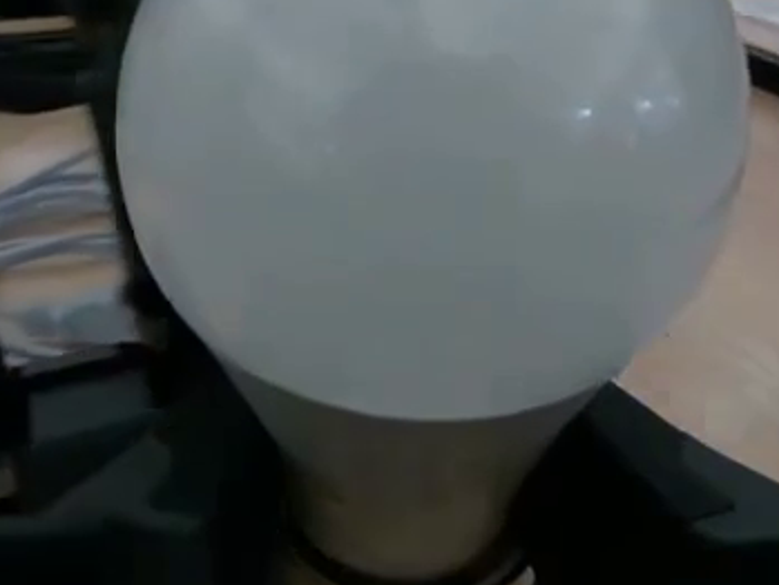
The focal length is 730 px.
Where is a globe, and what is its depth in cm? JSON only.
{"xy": [436, 150], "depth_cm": 5.6}
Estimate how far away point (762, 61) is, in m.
0.481
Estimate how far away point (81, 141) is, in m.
0.388
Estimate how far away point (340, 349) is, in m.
0.059
